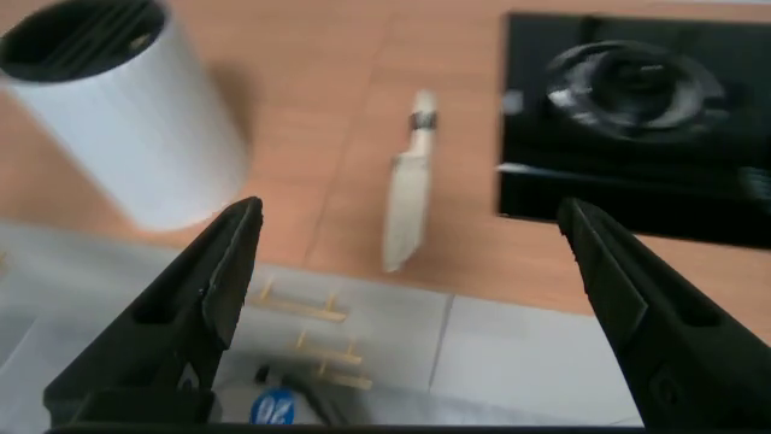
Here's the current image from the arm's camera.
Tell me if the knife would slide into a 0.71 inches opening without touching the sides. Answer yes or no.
No

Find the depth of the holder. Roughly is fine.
13 inches, roughly.

